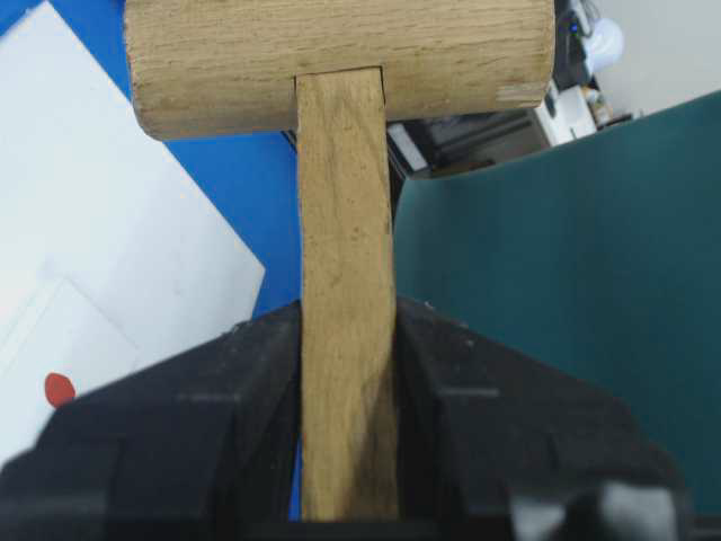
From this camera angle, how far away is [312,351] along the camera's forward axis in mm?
131

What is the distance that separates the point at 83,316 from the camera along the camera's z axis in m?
0.33

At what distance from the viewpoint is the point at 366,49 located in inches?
5.82

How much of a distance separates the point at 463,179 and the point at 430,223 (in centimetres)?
4.9

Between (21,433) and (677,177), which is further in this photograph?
(677,177)

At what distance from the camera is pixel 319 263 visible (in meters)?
0.14

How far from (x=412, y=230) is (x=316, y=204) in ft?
1.55

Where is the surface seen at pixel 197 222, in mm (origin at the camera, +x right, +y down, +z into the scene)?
(-99, -37, 460)

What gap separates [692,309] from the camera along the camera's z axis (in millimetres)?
419

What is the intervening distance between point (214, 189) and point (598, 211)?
0.866 feet

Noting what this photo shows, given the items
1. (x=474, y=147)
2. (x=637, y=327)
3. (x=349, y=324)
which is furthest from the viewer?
(x=474, y=147)

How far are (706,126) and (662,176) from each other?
49mm

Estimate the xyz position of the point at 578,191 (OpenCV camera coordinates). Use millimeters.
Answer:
(162, -65, 532)

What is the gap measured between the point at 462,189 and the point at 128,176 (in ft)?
0.94

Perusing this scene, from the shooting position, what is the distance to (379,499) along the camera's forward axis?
0.399 ft

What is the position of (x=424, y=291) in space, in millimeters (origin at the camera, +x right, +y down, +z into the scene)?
(53, 8, 565)

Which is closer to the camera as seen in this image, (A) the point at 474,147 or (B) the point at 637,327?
(B) the point at 637,327

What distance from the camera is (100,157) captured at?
402mm

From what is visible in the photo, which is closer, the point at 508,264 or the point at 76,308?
the point at 76,308

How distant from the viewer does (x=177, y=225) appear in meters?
0.44

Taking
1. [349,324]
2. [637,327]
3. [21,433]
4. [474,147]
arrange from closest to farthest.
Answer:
[349,324] → [21,433] → [637,327] → [474,147]

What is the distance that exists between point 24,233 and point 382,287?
262mm

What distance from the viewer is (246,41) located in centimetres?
14.8
